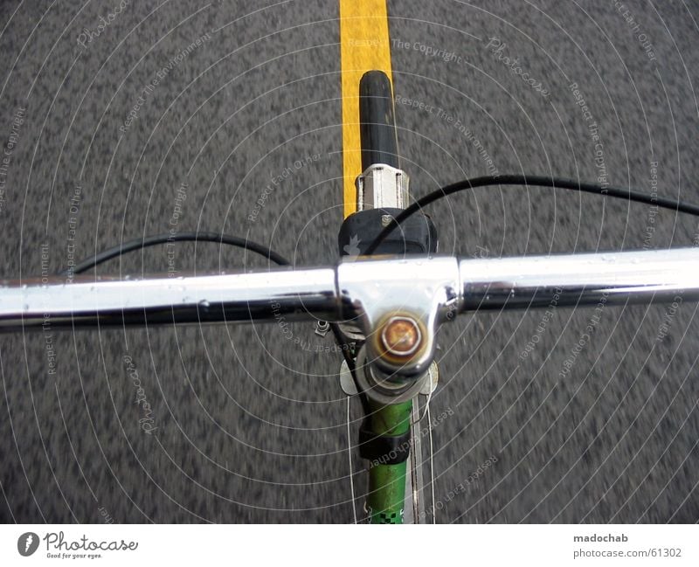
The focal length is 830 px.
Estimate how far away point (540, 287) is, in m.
0.385
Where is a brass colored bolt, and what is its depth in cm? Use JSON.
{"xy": [401, 335], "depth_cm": 36.2}
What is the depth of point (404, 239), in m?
0.453
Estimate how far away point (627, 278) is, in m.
0.380
